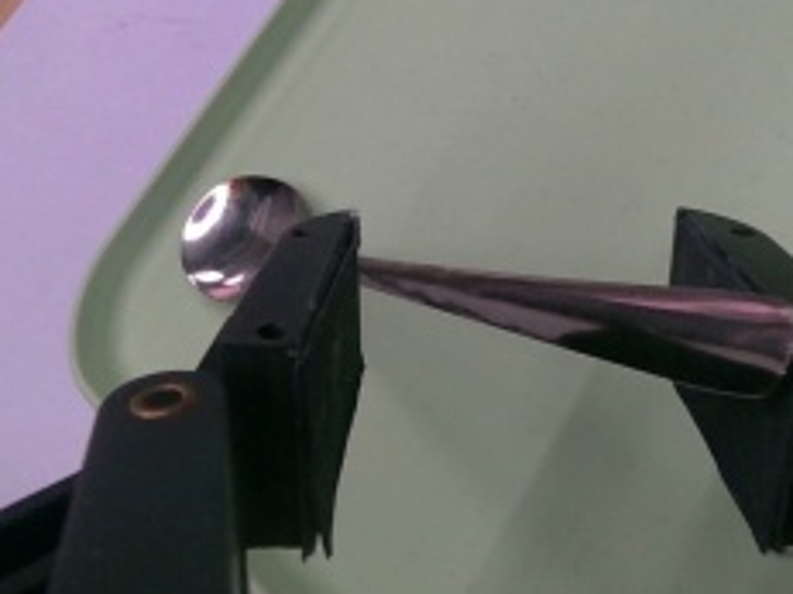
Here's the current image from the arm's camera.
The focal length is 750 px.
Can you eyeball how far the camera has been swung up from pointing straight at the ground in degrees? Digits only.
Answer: 38
